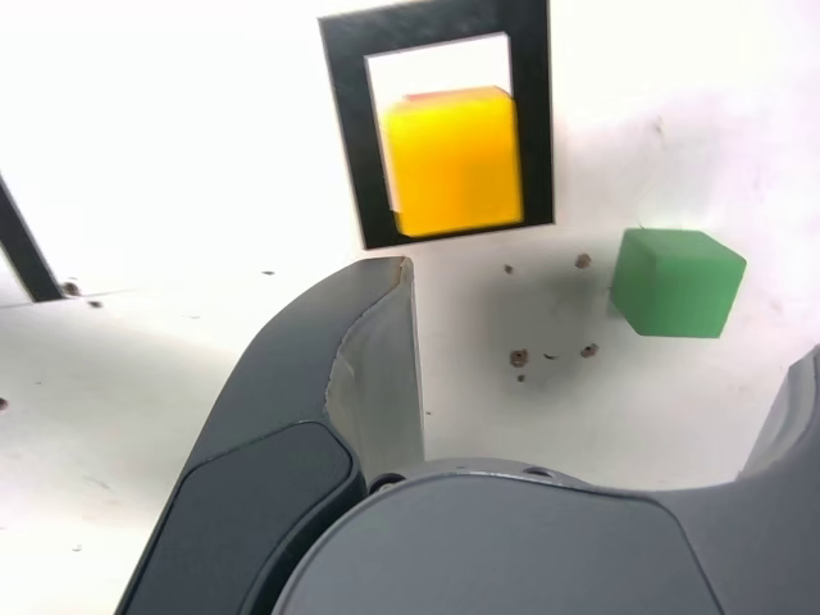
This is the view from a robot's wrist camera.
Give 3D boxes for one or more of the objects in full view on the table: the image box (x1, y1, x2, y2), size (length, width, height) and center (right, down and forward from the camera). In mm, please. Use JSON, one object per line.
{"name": "green cube", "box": [611, 228, 746, 338], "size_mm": [40, 39, 44], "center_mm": [124, -15, 240]}

